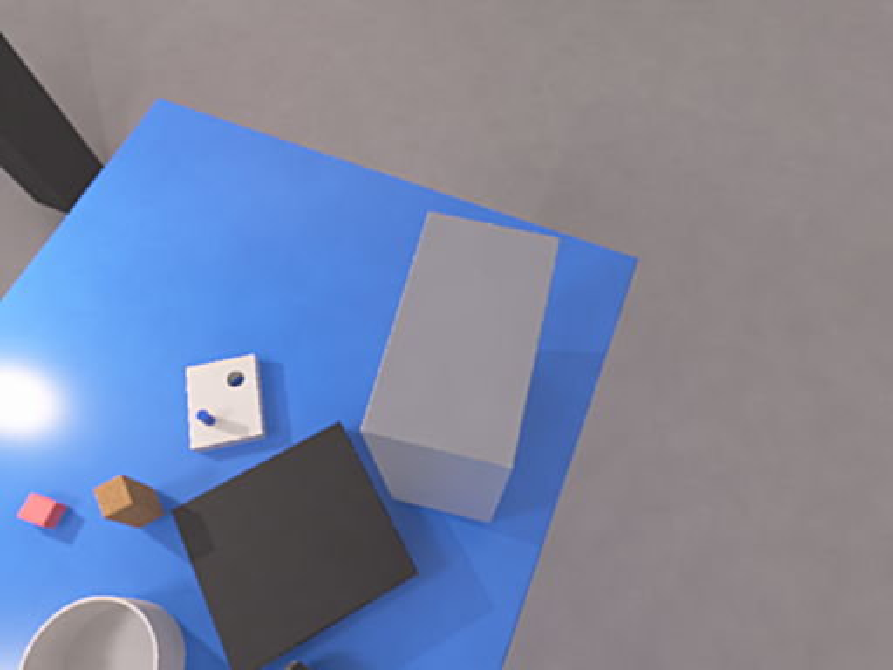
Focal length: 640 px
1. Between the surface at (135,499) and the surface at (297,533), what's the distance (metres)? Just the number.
0.132
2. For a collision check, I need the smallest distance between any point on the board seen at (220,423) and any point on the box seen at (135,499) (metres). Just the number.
0.046
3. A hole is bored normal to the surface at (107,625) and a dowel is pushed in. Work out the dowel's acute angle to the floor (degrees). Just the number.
90
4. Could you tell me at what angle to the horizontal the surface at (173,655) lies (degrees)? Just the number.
88
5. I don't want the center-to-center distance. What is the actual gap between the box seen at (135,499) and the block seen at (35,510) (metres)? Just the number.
0.054
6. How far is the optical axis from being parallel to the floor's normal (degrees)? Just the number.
24
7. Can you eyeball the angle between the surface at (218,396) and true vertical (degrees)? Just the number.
90
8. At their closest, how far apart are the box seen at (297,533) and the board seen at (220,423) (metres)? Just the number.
0.028
